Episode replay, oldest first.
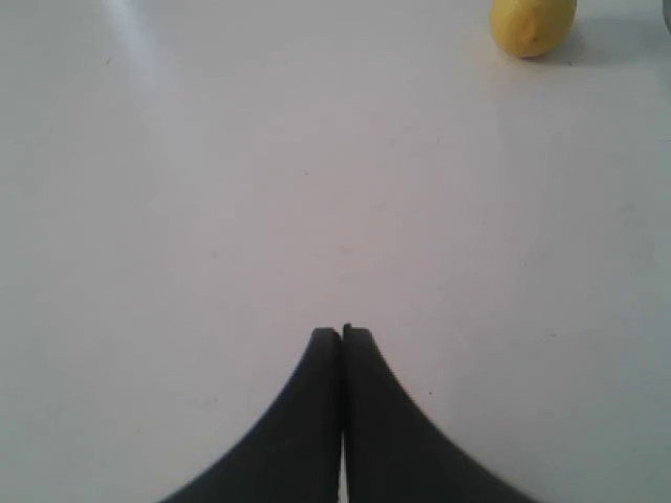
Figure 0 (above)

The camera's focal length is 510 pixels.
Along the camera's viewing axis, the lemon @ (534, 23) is 33.9 cm out.
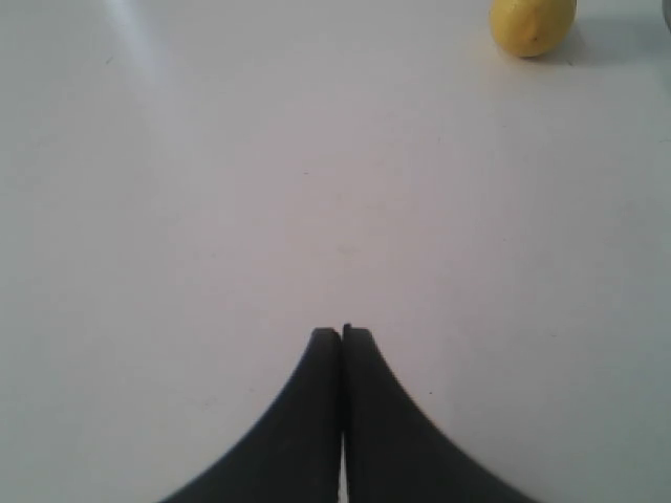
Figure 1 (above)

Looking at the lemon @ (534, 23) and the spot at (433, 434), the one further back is the lemon @ (534, 23).
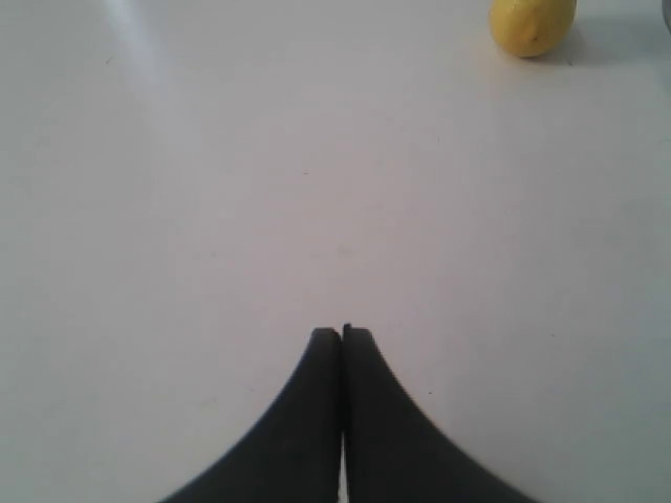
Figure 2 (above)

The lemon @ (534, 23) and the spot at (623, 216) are 14.6 cm apart.
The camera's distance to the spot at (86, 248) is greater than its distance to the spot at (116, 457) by 8.0 cm.
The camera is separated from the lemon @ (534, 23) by 33.9 cm.
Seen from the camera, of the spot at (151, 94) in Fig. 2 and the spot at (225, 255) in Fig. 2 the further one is the spot at (151, 94) in Fig. 2.
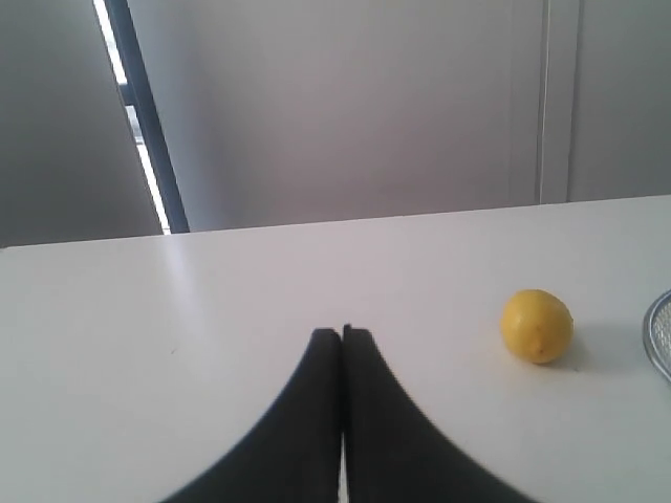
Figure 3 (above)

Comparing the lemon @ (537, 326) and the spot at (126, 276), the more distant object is the spot at (126, 276).
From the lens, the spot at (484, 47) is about 89.2 cm away.
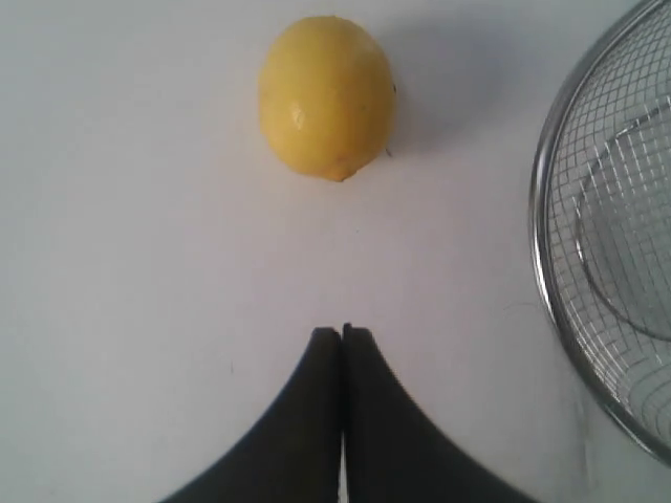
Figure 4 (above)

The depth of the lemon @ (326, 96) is 19.5 cm.
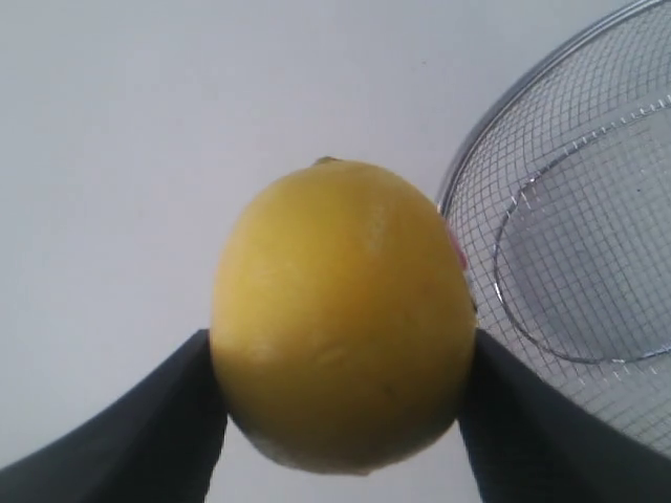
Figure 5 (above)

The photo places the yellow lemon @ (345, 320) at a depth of 9.1 cm.
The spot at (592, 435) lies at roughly 7.5 cm from the camera.
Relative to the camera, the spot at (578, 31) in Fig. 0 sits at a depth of 39.1 cm.
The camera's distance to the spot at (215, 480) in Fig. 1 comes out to 6.4 cm.
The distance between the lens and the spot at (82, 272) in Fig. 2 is 28.2 cm.
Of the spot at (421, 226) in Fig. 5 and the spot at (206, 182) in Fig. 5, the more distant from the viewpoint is the spot at (206, 182) in Fig. 5.
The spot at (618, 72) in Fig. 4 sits 24.1 cm from the camera.
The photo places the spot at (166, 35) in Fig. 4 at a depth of 24.7 cm.
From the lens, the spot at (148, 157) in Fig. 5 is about 28.4 cm away.
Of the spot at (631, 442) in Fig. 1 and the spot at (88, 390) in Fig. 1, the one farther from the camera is the spot at (88, 390) in Fig. 1.
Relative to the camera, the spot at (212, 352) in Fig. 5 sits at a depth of 10.2 cm.
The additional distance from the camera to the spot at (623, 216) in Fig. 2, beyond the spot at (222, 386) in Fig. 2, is 4.2 cm.
